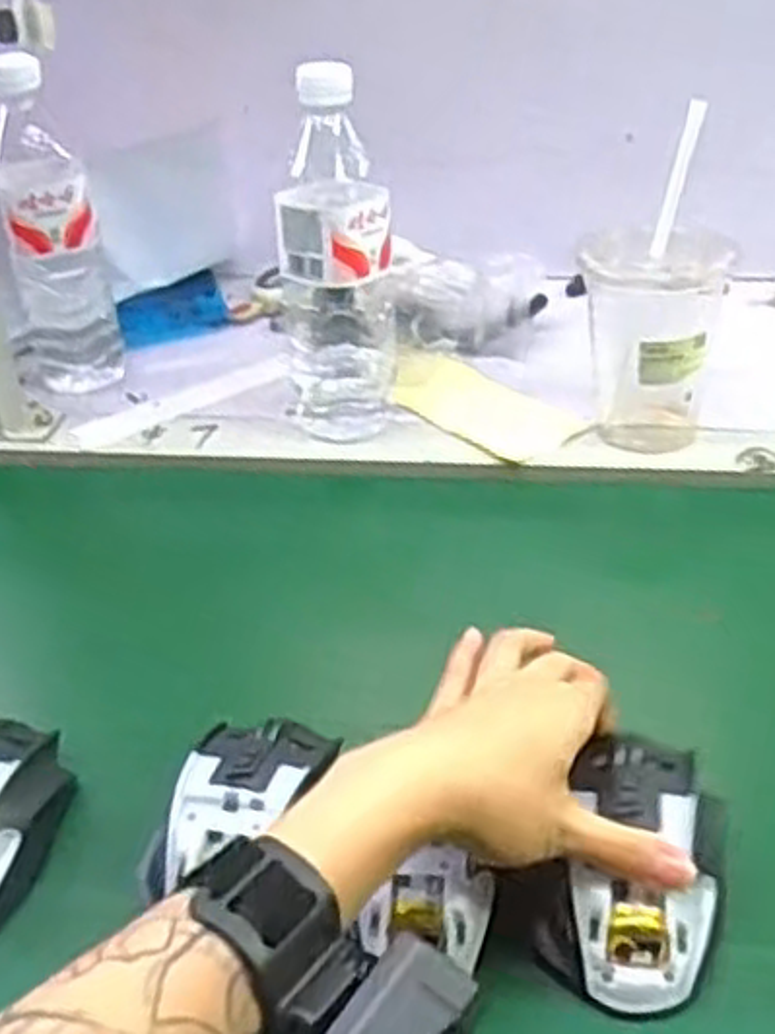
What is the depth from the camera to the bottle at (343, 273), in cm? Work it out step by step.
Edge pixels: (323, 60), (345, 442)
Actual size across the view ≈ 23.7 cm
Apparent size = sqrt((345 - 323)^2 + (442 - 60)^2) = 383 px
Focal length ≈ 1210 px
Depth = focal length * actual size / apparent size = 1210 * 23.7 / 383 = 74.9 cm
